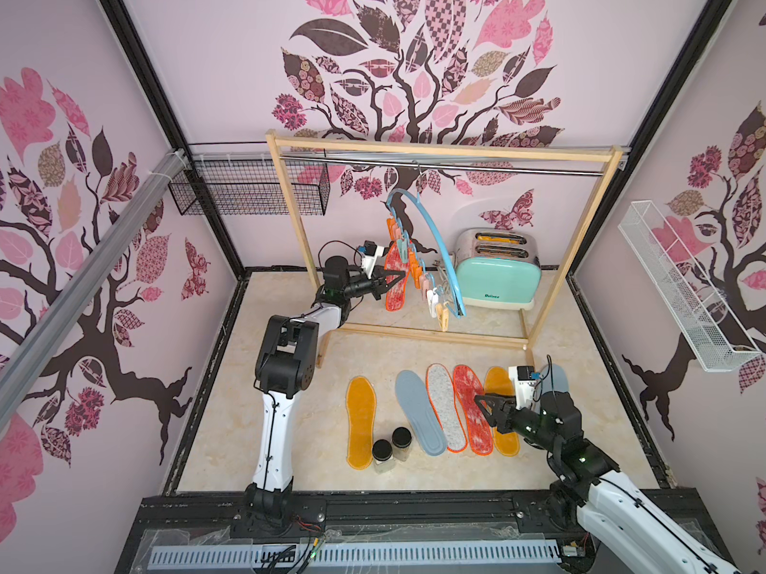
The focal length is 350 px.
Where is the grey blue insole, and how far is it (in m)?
(410, 386), 0.954 m
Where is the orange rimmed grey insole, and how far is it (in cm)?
(439, 381), 95.6 cm
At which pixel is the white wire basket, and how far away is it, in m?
(661, 258), 0.869 m
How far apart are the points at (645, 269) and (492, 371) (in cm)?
45.7
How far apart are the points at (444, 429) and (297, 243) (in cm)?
57.8
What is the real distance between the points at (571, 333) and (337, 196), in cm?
82.4
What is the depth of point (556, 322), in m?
1.087
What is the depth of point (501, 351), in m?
1.026
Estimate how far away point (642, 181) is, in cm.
94.3
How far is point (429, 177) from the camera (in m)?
1.023
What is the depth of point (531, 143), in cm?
94.3
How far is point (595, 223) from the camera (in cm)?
110.0
